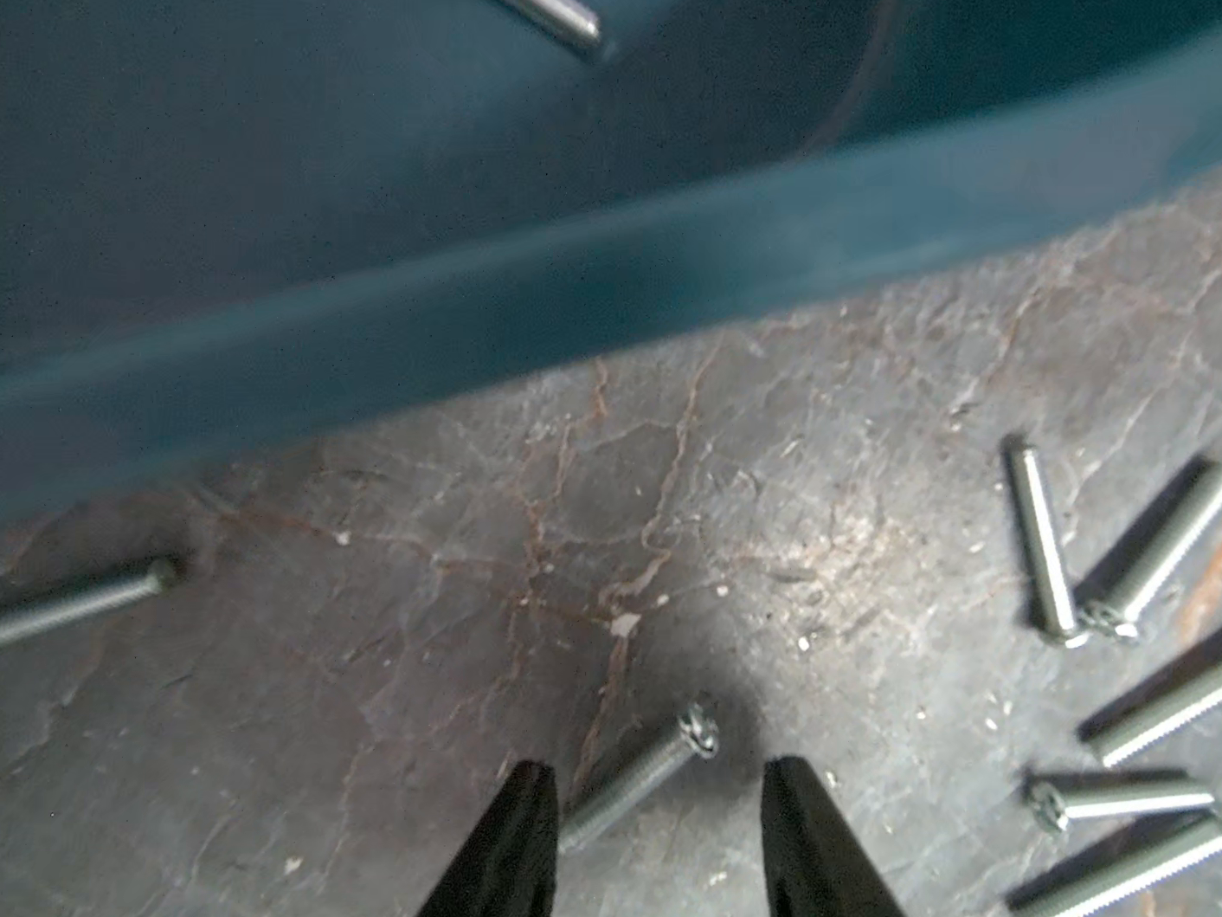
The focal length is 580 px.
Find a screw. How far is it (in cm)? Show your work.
Location: (685, 741)
Edges: (565, 852), (712, 720)
Apparent span = √((712 − 565)² + (852 − 720)²) = 198 px
Actual span ≈ 3.5 cm
Distance = focal length × actual span ÷ apparent span = 580 × 3.5 ÷ 198 = 10.3 cm
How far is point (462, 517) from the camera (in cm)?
9.3
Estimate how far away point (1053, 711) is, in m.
0.104
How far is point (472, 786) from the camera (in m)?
0.100
